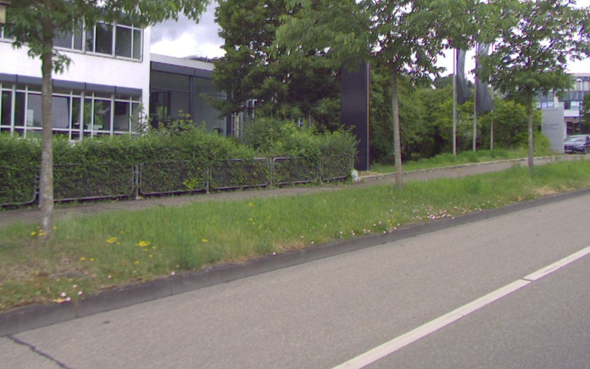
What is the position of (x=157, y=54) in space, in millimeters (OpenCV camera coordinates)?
(-7245, -6621, 28221)

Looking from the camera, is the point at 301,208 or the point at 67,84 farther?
the point at 67,84

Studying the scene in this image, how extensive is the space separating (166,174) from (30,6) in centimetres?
783

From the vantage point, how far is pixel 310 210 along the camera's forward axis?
29.1 feet

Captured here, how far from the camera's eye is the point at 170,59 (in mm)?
28940

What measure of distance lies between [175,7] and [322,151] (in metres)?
12.9

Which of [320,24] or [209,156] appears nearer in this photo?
[320,24]

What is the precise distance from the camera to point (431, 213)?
31.7ft

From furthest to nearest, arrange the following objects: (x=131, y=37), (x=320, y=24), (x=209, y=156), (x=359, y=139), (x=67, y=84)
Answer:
1. (x=131, y=37)
2. (x=67, y=84)
3. (x=359, y=139)
4. (x=209, y=156)
5. (x=320, y=24)

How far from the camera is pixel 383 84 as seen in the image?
1094 inches

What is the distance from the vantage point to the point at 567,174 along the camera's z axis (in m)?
17.3

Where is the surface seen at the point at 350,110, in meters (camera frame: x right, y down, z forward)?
(2.15, -2.89, 22.78)

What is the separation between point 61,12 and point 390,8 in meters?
6.92

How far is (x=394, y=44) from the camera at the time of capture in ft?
40.2

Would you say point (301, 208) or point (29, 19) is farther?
point (301, 208)

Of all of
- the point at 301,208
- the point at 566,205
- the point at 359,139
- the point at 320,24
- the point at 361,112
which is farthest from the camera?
the point at 361,112

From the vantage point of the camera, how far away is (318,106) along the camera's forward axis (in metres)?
23.6

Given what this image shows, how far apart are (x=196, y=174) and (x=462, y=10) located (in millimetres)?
7576

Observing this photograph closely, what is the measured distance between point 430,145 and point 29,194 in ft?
117

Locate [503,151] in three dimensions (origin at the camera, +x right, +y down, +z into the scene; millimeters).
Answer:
(10839, -1774, 31854)

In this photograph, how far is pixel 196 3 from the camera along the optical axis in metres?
7.09

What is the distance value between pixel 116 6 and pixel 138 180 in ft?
21.7

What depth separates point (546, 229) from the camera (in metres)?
9.56
